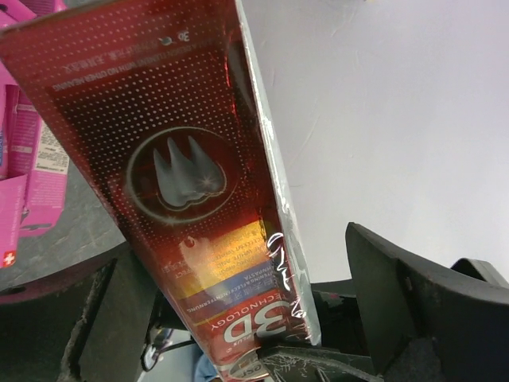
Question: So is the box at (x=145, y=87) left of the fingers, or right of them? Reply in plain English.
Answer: Left for the box at (x=145, y=87).

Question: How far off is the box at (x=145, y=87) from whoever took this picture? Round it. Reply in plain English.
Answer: 3 inches, roughly.

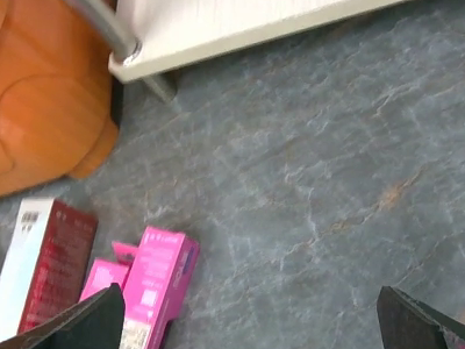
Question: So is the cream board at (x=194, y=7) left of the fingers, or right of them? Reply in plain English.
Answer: Left for the cream board.

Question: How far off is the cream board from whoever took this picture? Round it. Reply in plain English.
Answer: 15 inches, roughly.

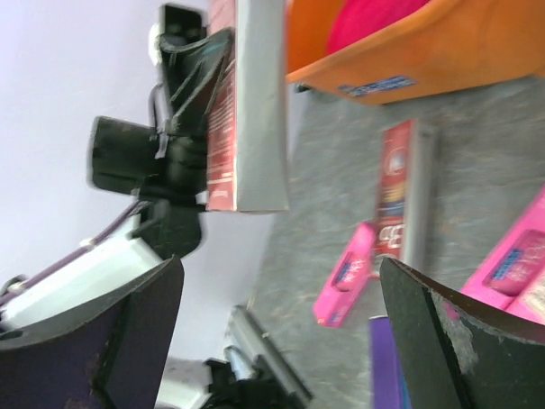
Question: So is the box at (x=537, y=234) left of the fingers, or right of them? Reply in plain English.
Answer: Right for the box at (x=537, y=234).

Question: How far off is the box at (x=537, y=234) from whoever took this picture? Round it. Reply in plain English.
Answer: 11 inches, roughly.

